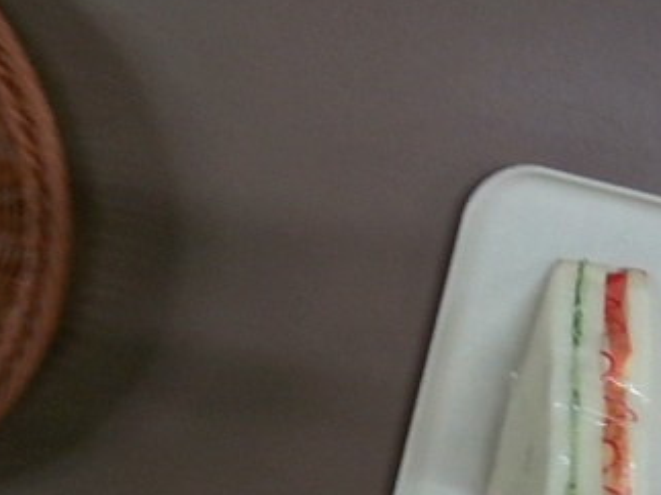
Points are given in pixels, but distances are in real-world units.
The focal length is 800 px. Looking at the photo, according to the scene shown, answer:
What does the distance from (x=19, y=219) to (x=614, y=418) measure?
312mm

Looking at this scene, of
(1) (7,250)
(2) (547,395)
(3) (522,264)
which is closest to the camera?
(2) (547,395)

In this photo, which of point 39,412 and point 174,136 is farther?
point 39,412

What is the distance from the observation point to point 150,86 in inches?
16.52

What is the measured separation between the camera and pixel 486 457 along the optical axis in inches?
16.41

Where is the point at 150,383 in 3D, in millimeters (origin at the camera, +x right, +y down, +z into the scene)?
(-95, 73, 439)

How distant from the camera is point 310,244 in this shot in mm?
419

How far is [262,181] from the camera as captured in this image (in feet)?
1.371

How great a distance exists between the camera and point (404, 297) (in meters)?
0.416

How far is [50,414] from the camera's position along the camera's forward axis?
1.472 ft

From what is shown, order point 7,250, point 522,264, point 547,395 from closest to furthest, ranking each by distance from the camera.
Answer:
point 547,395 < point 522,264 < point 7,250

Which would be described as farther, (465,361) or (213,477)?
(213,477)

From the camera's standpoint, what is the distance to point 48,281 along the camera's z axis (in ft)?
1.267

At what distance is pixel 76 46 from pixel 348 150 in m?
0.145

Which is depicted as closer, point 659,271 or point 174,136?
point 659,271

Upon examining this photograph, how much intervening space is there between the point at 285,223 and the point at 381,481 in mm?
149

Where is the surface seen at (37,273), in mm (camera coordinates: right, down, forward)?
(-133, 12, 387)

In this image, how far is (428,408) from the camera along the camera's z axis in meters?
0.417

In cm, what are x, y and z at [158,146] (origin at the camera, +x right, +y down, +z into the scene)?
(-8.6, -5.1, 42.3)

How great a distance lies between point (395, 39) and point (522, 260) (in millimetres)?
129

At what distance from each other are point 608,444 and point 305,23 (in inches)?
10.00

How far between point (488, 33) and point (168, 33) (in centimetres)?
16.0

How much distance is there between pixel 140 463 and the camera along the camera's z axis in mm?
446
